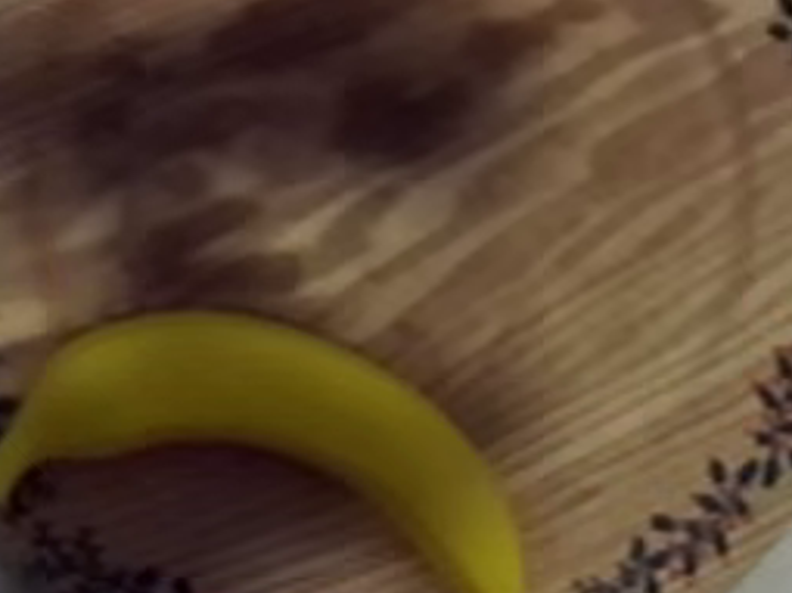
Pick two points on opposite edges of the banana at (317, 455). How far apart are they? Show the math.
Real size ≈ 12.4 cm
Edges: (28, 388), (503, 499)
Size in the image = sqrt((503 - 28)^2 + (499 - 388)^2) = 488 px
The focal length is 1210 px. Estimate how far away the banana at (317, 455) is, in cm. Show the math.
Depth = focal length * real size / size in the image = 1210 * 12.4 / 488 = 30.7 cm
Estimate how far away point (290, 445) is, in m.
0.302
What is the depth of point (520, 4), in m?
0.340
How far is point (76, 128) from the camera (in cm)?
31.6
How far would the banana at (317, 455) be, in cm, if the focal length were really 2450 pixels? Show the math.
Depth = focal length * real size / size in the image = 2450 * 12.4 / 488 = 62.3 cm
